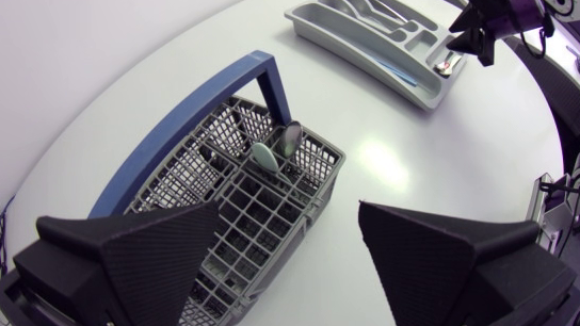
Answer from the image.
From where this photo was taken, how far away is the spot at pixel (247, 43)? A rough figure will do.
49 cm
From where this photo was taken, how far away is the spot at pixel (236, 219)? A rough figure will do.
19 cm
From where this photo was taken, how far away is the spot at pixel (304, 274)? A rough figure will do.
28 cm
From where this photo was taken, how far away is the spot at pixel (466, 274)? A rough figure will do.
4 cm
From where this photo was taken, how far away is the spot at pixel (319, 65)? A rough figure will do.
44 cm
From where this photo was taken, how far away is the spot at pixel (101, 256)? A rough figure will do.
4 cm
